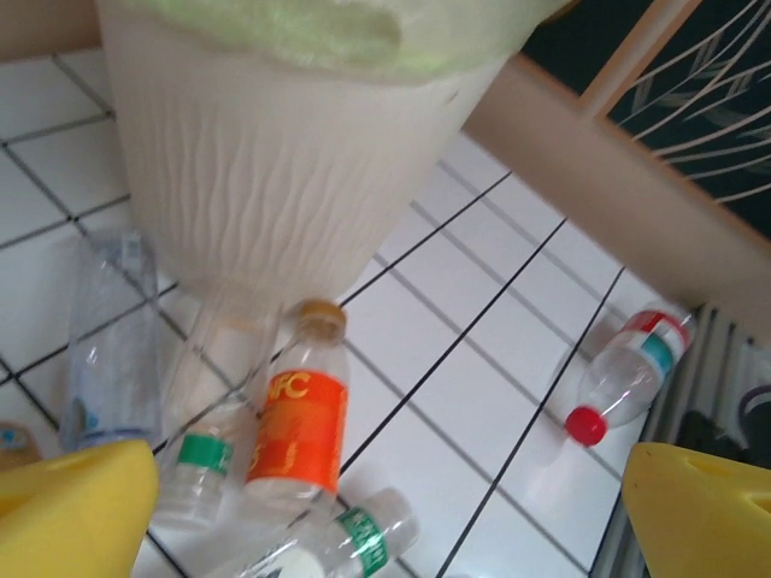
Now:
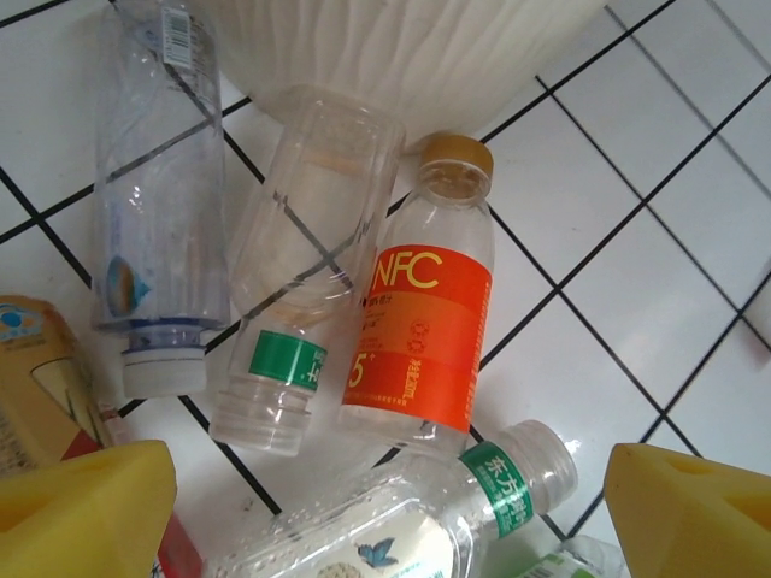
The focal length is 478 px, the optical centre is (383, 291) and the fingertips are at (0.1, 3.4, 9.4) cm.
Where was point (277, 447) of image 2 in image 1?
[198, 516]
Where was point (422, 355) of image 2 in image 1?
[297, 439]
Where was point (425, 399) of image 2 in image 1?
[301, 467]
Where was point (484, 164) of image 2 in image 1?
[339, 317]
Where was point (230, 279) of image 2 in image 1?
[162, 406]
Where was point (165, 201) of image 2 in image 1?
[115, 355]
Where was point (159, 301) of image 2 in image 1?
[112, 421]
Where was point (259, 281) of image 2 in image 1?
[184, 408]
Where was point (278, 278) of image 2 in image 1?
[198, 405]
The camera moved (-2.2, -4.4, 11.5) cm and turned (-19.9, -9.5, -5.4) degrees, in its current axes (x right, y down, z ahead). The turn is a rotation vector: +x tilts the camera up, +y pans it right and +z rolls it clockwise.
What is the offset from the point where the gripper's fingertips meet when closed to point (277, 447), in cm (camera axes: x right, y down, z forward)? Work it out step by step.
Match in image 1: (198, 516)
Lens distortion: small
Corrected for the turn = (198, 516) rotated by (19.9, 9.5, 5.4) degrees = (286, 317)
Parallax in y = 317 - 447 = -130 px
Pixels from centre = 317 - 291 = 26 px
Depth = (focal length * move down - pixels from centre * move ahead) / parallax = (478 * (-4.4) - 26 * 11.5) / (-130) = (-2103.2 - 299) / (-130) = -2402.2 / (-130) = 18.5 cm
Right of the camera = (x - centre x) * depth / focal length = (277 - 383) * 18.5 / 478 = -4.1 cm
Down from the camera = (y - centre y) * depth / focal length = (447 - 291) * 18.5 / 478 = 6.0 cm
Offset = (right, down, depth) - fingertips = (-4.1, 6.0, 18.5) - (0.1, 3.4, 9.4) = (-4.2, 2.6, 9.1) cm
Between the fingers? no
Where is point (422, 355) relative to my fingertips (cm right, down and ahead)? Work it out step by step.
Match in image 1: (297, 439)
Lens distortion: small
Corrected for the turn = (297, 439) rotated by (19.9, 9.5, 5.4) degrees = (375, 263)
Parallax in y = 263 - 355 = -92 px
Pixels from centre = 263 - 291 = -28 px
Depth = (focal length * move down - pixels from centre * move ahead) / parallax = (478 * (-4.4) - (-28) * 11.5) / (-92) = (-2103.2 - (-322)) / (-92) = -1781.2 / (-92) = 19.4 cm
Right of the camera = (x - centre x) * depth / focal length = (422 - 383) * 19.4 / 478 = 1.6 cm
Down from the camera = (y - centre y) * depth / focal length = (355 - 291) * 19.4 / 478 = 2.6 cm
Offset = (right, down, depth) - fingertips = (1.6, 2.6, 19.4) - (0.1, 3.4, 9.4) = (1.5, -0.8, 10.0) cm
Between the fingers? no
